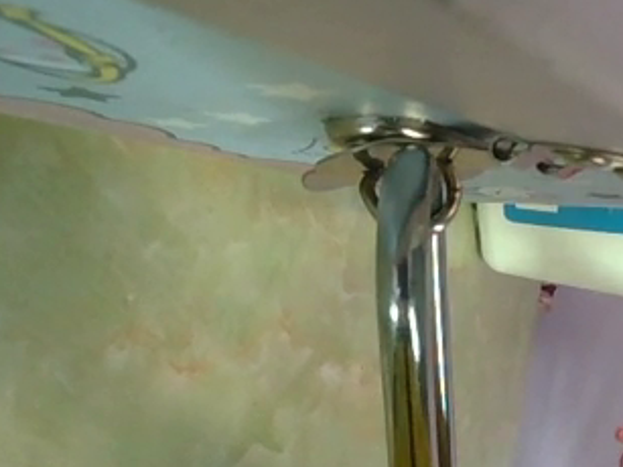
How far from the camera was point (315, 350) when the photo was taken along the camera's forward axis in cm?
22.4

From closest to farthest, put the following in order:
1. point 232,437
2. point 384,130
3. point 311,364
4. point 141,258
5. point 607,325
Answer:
point 384,130
point 141,258
point 232,437
point 311,364
point 607,325

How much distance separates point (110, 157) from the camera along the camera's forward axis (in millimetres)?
139

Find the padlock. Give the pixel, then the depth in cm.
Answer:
[417,350], 7.1 cm

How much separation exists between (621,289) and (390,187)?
33.4cm

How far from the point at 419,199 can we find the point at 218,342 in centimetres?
11.1

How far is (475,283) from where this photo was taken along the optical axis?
1.345 ft

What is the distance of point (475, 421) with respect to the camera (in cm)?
44.2

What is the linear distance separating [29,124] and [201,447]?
8.2 cm

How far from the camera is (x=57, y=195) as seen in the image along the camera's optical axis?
0.423 ft

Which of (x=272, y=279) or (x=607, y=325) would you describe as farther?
(x=607, y=325)

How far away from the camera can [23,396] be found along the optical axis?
125 millimetres

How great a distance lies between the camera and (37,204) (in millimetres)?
125

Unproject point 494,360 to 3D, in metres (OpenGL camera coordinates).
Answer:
(0.112, -0.078, -0.480)

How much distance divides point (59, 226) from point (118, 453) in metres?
0.044

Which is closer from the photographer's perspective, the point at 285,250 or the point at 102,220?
the point at 102,220

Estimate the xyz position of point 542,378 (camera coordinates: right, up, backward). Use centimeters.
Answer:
(20.2, -12.7, -67.4)

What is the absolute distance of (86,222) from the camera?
0.443 feet
